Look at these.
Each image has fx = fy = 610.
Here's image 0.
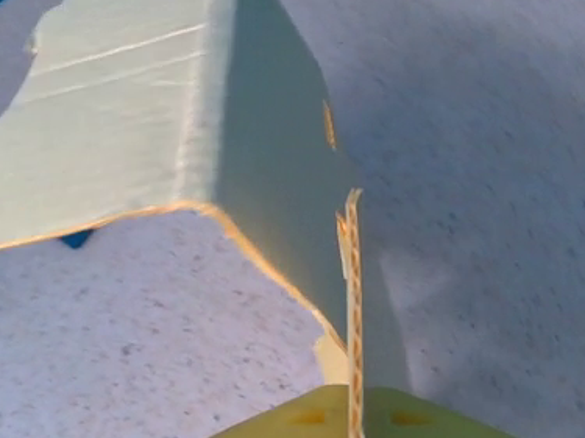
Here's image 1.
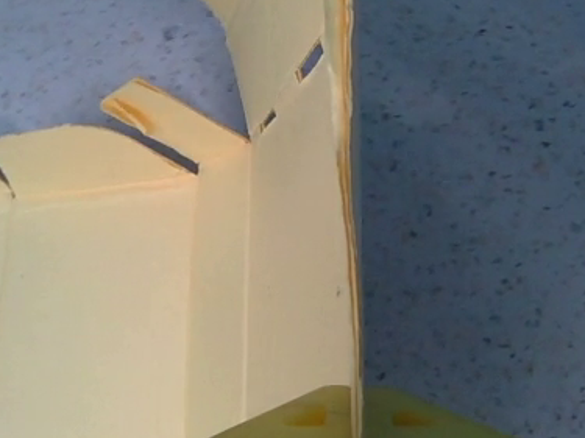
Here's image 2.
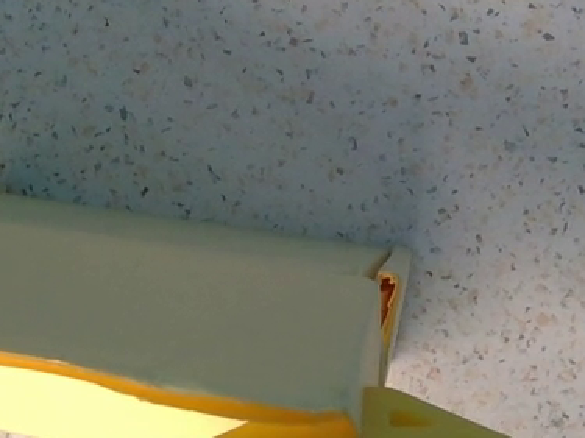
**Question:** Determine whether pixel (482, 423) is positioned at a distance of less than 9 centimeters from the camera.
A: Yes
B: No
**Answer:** B

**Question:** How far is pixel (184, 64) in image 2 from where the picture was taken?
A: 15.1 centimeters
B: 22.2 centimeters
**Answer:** B

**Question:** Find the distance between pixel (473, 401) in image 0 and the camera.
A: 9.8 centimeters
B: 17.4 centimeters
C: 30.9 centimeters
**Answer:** C

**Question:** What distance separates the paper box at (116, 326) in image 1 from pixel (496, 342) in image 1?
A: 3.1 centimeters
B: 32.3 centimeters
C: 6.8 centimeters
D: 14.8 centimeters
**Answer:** D

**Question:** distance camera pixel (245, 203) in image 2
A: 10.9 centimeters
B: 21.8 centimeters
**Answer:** B

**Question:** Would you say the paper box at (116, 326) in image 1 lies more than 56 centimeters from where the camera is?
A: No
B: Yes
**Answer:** A

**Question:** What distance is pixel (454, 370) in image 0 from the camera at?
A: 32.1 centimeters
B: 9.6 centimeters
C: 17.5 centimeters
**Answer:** A

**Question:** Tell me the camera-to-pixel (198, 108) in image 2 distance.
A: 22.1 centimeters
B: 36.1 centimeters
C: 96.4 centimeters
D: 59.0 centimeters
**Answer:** A

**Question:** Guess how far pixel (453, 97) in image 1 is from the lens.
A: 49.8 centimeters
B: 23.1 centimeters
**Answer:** B

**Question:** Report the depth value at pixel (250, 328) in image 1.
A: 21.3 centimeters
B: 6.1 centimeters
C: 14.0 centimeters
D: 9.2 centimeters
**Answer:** A

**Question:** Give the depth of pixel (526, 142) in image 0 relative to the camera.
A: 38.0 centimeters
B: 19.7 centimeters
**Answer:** A

